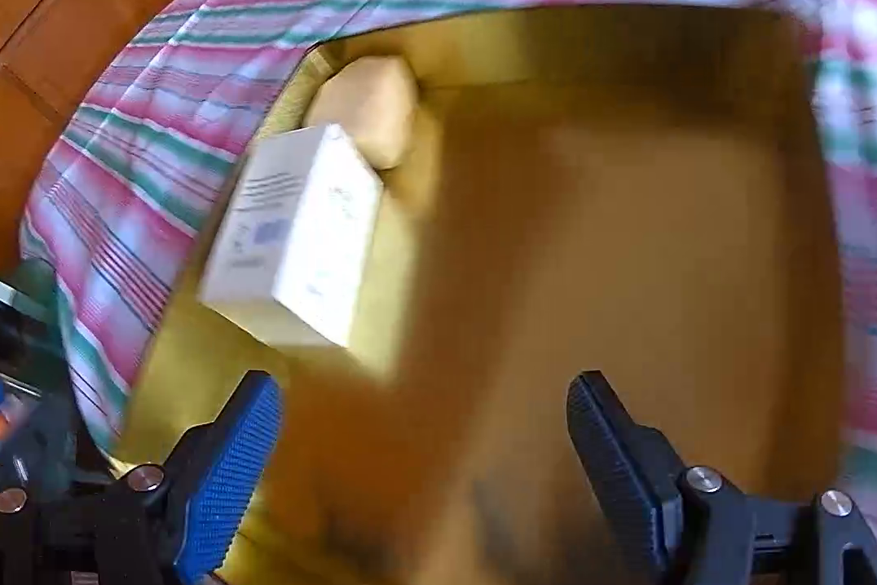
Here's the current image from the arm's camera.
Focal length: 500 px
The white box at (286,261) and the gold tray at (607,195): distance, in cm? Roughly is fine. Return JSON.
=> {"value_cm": 15}
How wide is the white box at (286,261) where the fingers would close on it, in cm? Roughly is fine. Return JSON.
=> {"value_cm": 7}
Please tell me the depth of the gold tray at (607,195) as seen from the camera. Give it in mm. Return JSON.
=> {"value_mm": 218}
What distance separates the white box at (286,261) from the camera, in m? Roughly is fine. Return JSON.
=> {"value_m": 0.20}
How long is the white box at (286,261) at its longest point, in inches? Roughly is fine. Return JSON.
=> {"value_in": 4}
